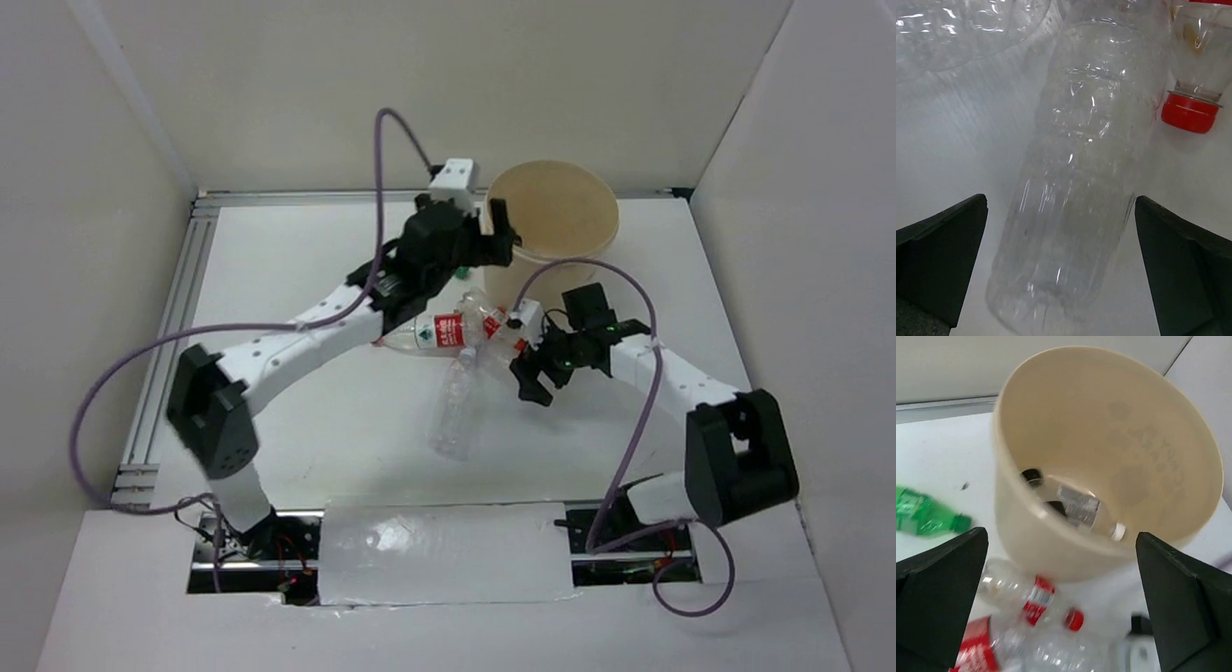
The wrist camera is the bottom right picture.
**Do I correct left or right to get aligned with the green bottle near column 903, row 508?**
left

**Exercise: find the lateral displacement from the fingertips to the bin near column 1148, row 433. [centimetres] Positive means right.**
+11.0

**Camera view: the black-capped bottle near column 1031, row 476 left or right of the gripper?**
left

